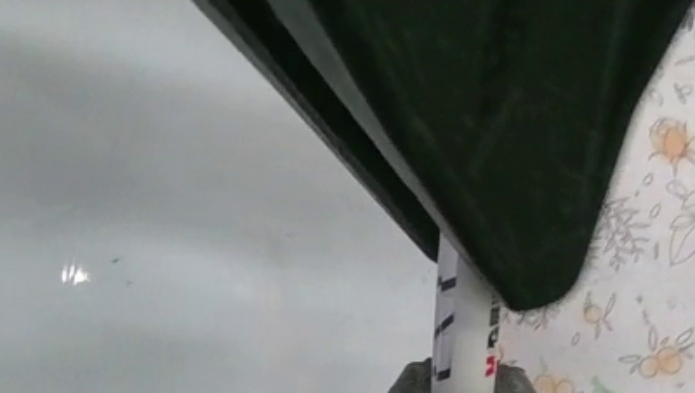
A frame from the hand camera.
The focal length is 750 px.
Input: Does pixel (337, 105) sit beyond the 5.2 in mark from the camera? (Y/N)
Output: N.
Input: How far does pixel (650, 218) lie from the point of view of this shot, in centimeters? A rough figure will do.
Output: 34
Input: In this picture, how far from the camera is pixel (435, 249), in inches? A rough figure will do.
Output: 5
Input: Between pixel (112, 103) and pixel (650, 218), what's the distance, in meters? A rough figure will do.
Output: 0.23
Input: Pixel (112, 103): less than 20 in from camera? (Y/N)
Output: Y.
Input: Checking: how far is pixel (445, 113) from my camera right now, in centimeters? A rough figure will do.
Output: 8
